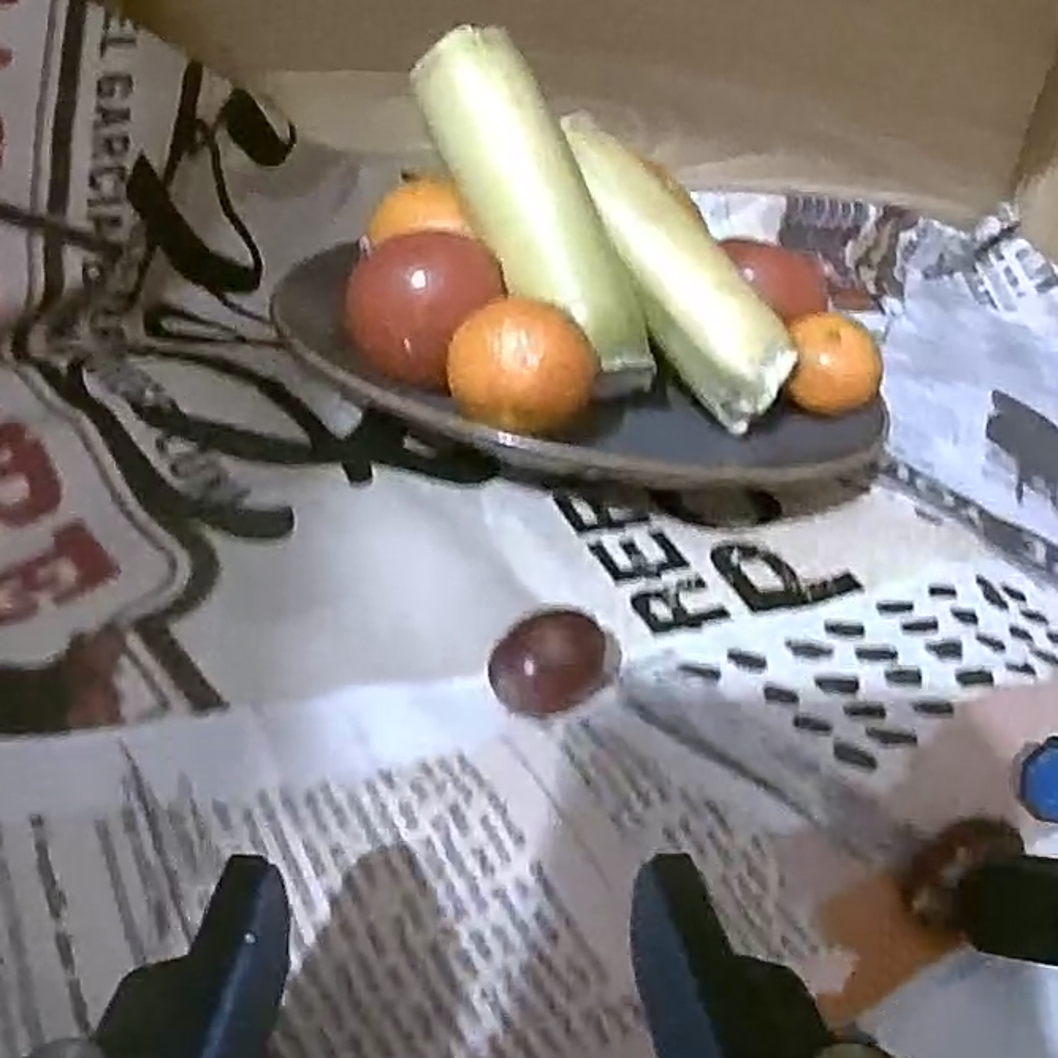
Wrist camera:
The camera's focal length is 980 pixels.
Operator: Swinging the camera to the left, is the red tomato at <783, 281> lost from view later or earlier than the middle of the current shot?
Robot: earlier
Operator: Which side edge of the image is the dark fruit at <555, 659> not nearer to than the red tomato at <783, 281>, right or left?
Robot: right
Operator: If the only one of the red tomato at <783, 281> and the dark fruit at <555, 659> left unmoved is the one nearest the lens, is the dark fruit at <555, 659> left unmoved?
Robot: yes
